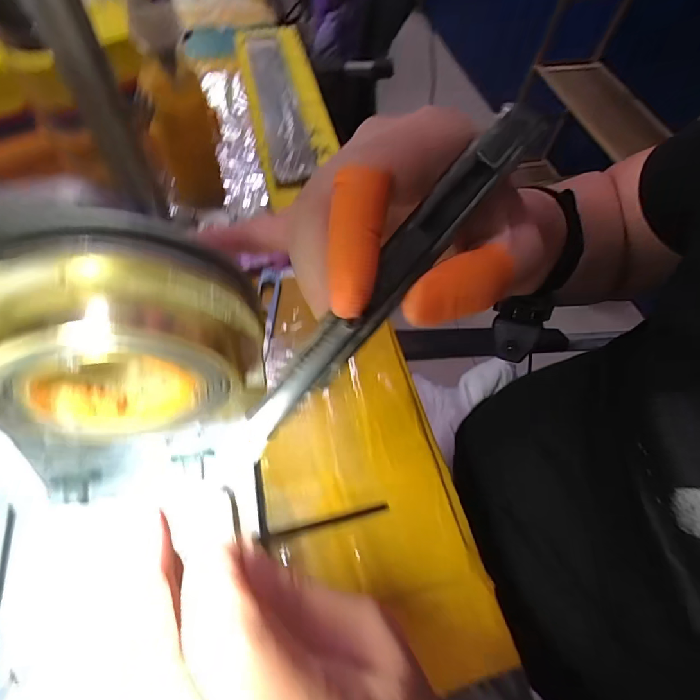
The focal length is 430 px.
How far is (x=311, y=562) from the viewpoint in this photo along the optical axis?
27.3 cm

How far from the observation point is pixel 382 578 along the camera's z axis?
0.27 metres

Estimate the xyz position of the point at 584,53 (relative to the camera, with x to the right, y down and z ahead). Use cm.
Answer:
(75.1, -95.1, 135.3)

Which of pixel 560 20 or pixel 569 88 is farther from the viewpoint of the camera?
pixel 569 88

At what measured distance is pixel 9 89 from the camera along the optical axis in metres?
0.35

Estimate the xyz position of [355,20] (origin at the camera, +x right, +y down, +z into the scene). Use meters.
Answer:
(0.011, -0.711, 0.900)

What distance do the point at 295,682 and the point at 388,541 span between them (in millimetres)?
180

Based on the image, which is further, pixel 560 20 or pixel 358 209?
pixel 560 20

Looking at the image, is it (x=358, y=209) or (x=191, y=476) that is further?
(x=191, y=476)

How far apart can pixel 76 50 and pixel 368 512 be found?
0.34 m

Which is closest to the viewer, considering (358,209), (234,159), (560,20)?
(358,209)

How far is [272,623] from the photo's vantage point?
0.399 feet

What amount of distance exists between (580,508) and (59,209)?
0.38 meters

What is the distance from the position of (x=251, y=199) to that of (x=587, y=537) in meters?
0.44

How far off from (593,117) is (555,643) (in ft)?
5.32

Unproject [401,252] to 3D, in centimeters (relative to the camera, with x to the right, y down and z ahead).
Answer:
(1.8, -3.5, 15.1)

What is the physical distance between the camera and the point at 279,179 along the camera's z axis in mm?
403

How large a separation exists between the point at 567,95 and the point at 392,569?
1.63m

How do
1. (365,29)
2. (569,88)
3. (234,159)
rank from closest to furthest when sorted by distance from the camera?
(234,159) → (365,29) → (569,88)

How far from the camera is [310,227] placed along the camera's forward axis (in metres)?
0.15

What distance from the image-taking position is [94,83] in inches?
10.19

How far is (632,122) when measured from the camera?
56.62 inches

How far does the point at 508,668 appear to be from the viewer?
0.26 m
